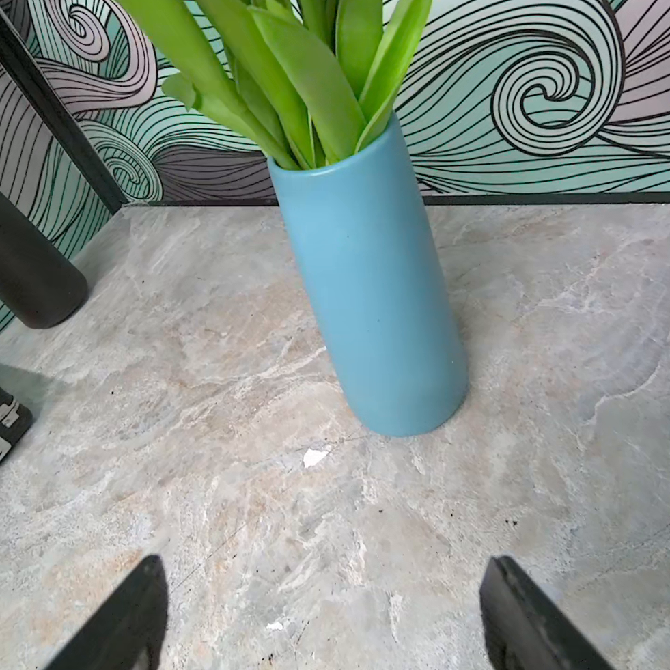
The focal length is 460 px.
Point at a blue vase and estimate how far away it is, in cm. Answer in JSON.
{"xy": [354, 207], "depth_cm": 23.2}
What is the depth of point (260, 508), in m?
0.367
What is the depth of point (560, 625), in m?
0.075
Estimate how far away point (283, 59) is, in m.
0.176
